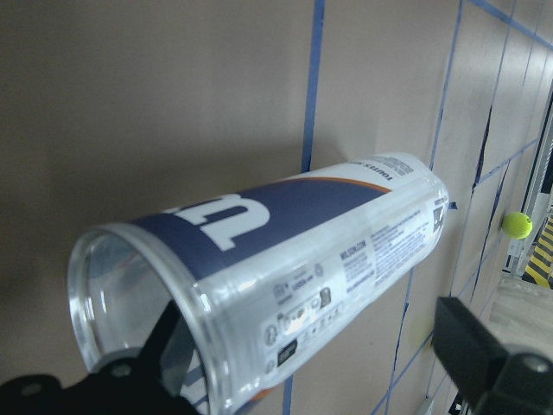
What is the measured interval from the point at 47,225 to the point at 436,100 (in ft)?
1.21

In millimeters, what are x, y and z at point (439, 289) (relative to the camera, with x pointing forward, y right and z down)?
(629, 242, 130)

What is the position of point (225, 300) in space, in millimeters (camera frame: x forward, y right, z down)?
(109, -16, 26)

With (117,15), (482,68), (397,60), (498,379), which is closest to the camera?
(498,379)

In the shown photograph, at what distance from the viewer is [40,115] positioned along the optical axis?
0.12 metres

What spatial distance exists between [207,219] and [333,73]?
0.15m

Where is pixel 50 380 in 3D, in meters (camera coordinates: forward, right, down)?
(0.094, -0.055, 0.041)

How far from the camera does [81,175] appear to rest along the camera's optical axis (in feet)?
0.45

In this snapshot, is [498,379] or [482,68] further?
[482,68]

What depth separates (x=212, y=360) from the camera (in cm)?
10.4

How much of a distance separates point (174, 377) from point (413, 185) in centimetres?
15.5

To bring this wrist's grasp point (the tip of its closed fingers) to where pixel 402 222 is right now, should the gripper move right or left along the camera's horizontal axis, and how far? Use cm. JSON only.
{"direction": "right", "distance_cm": 4.6}

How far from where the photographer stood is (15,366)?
0.14 meters

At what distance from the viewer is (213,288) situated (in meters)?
0.11

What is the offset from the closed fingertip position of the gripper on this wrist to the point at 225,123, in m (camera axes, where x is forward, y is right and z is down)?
(0.026, -0.038, -0.077)

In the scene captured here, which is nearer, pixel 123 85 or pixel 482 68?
pixel 123 85

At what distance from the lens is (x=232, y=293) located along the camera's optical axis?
0.366 feet

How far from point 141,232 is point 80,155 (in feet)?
0.15

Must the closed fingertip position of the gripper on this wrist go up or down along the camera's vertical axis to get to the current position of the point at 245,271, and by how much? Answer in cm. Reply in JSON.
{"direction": "up", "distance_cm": 2.0}

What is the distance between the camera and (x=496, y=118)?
0.64 m

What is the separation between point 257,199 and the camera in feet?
0.48

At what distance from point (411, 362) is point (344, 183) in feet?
1.70

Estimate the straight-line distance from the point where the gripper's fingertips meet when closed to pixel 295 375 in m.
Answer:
0.17

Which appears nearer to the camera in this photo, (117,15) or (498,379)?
(498,379)

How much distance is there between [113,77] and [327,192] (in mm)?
91

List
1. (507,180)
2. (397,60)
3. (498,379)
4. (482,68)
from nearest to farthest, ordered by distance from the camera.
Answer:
1. (498,379)
2. (397,60)
3. (482,68)
4. (507,180)

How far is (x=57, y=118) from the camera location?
0.13m
